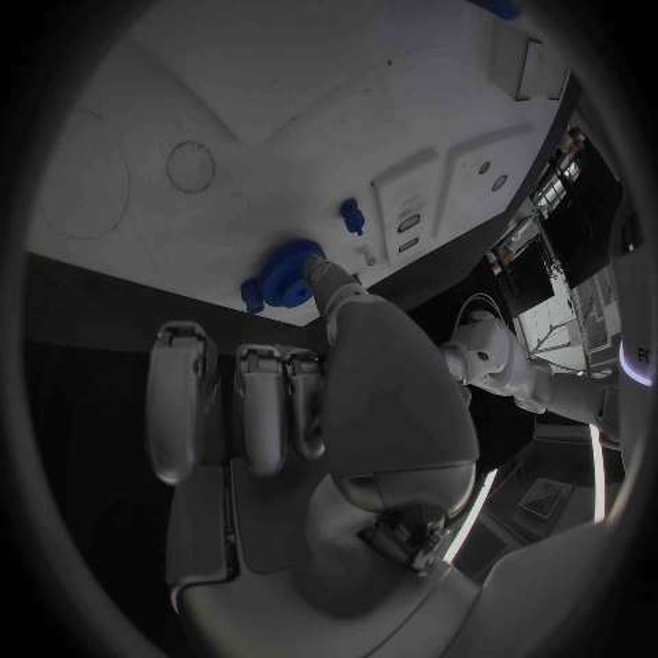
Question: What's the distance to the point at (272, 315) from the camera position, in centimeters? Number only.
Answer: 23.3

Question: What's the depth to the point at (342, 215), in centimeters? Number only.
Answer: 12.8

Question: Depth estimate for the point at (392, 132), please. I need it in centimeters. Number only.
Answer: 7.9

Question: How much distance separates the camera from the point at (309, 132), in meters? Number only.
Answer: 0.069

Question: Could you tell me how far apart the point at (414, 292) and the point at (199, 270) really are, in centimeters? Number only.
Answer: 44.0

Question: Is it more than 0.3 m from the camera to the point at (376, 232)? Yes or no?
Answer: No

